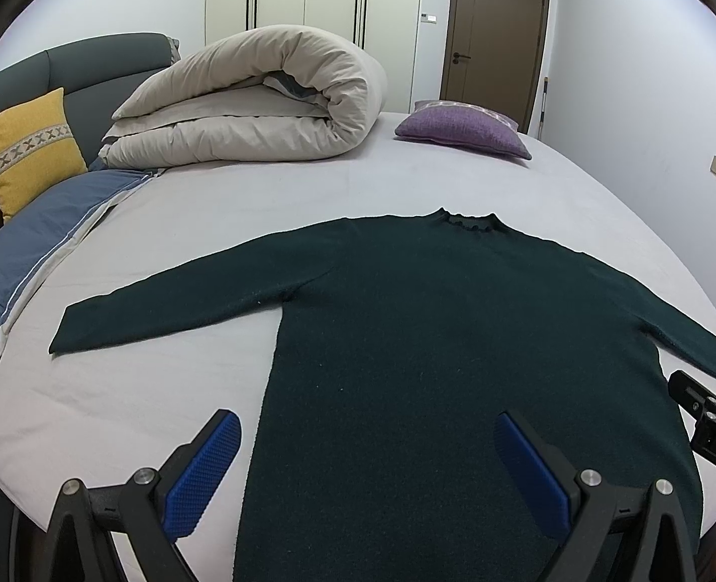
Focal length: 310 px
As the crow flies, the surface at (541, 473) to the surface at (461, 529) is 142 millimetres.
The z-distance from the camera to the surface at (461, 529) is 154 millimetres.
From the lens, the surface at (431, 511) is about 166 millimetres away.
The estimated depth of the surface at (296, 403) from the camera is 233 millimetres.
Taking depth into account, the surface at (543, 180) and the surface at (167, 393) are 937 millimetres apart.
